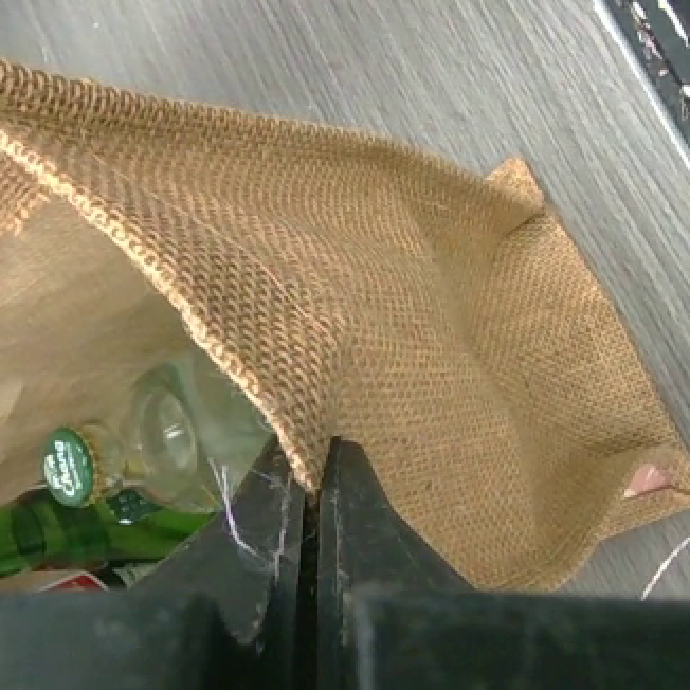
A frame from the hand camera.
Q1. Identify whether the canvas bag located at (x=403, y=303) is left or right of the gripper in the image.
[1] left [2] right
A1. [2] right

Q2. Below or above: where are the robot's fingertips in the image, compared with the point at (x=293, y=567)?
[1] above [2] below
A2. [1] above

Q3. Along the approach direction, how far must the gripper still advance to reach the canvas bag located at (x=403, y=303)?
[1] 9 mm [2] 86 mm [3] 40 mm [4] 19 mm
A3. [3] 40 mm

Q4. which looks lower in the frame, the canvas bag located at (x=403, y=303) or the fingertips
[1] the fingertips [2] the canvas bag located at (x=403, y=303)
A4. [1] the fingertips

